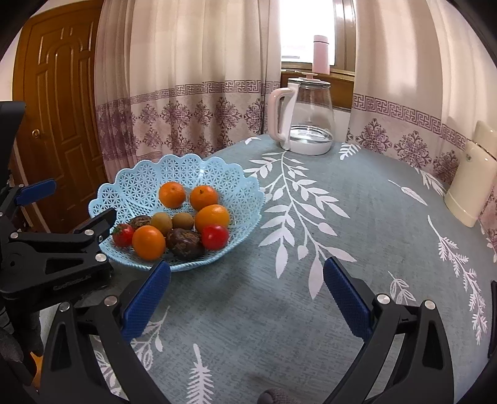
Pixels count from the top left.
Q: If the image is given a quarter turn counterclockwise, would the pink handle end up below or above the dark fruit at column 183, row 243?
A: above
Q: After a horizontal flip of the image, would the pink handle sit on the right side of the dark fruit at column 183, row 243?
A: no
